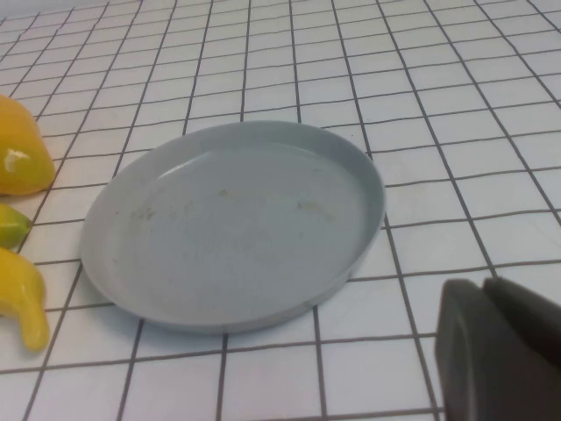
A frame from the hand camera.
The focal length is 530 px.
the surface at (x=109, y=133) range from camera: 49.8 centimetres
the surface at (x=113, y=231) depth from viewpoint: 37.2 centimetres
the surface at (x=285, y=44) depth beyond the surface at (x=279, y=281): 28.0 centimetres
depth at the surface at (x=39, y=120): 53.4 centimetres
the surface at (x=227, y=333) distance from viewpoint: 30.3 centimetres
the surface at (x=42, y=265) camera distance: 36.8 centimetres
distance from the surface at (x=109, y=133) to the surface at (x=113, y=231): 16.0 centimetres
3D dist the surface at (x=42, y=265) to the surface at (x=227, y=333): 15.2 centimetres
